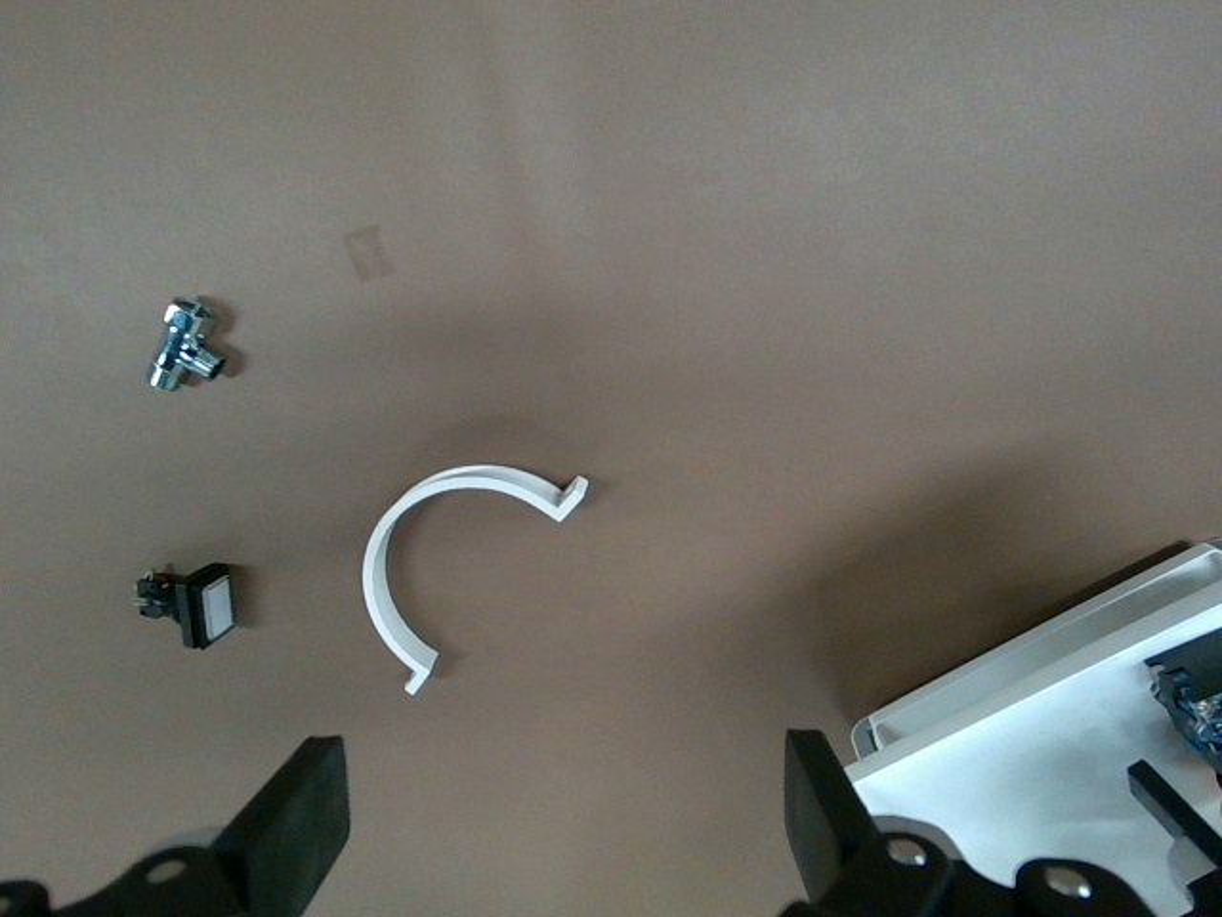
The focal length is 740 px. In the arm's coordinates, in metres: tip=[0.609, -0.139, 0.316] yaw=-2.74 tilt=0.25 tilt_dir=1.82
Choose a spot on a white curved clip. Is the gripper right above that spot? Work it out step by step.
White curved clip: at (510, 482)
Where the gripper would land: (618, 395)
Offset right in the picture ≈ -0.070 m
Offset up in the picture ≈ -0.052 m
Picture right, in the arm's axes = (cos(yaw), sin(yaw)) = (cos(-2.74), sin(-2.74)) = (-0.920, -0.391)
Picture up, in the arm's axes = (-sin(yaw), cos(yaw)) = (0.391, -0.920)
Move = offset right × picture right + offset up × picture up = -0.070 × (-0.920, -0.391) + (-0.052) × (0.391, -0.920) = (0.044, 0.075) m
Target = tip + move = (0.609, -0.139) + (0.044, 0.075) = (0.653, -0.064) m
Distance to move = √(0.044² + 0.075²) = 0.087 m
Lined up (within 0.02 m)? 0.087 ≥ 0.02, so no
